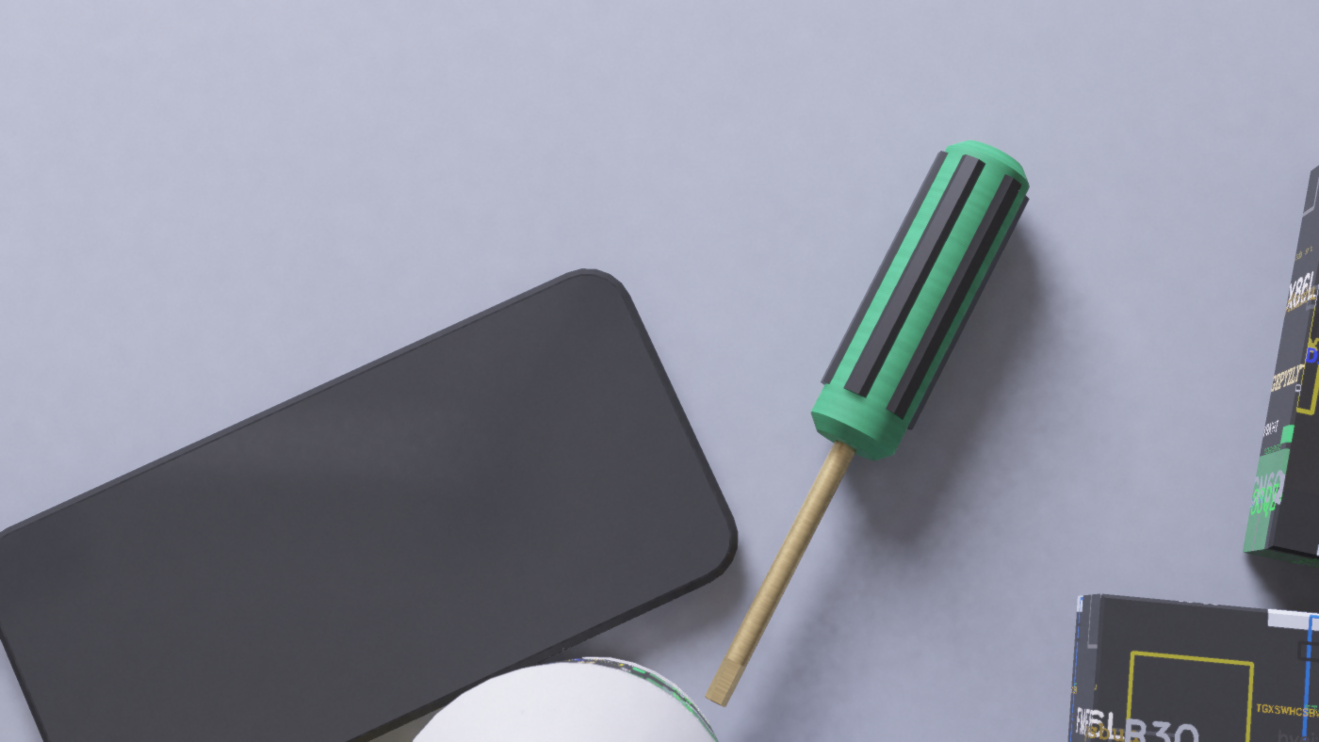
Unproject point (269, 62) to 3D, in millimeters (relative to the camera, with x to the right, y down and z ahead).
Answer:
(-91, -72, 502)

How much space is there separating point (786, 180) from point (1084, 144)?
0.229ft

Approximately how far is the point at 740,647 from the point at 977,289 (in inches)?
3.78

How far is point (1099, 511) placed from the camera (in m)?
0.49

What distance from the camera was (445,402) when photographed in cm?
48.4

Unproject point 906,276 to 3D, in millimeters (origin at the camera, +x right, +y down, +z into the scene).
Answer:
(55, -21, 473)

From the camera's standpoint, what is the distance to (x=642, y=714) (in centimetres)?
33.5

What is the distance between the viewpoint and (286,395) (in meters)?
0.49

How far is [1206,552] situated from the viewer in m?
0.49

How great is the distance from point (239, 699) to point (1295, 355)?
0.25 meters

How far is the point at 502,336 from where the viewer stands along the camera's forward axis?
48.6cm

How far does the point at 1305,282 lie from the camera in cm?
48.0

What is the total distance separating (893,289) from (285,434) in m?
0.14

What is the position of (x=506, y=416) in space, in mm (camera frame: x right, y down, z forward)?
(-34, 10, 483)

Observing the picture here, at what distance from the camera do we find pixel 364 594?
479 millimetres

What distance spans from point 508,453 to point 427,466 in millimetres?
18

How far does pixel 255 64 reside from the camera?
1.648 feet

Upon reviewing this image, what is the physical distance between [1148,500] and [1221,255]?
59 mm
